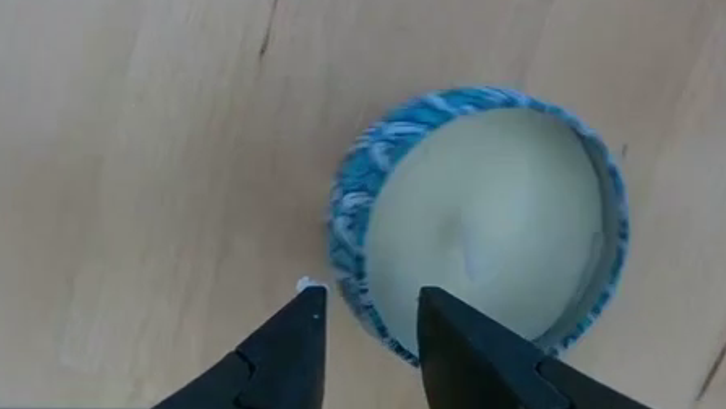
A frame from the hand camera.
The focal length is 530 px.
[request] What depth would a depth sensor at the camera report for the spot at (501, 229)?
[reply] about 12.0 centimeters
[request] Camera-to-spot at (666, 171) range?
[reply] about 15.7 centimeters
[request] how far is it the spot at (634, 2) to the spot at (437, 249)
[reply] about 8.8 centimeters
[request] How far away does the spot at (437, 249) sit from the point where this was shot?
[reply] about 11.8 centimeters
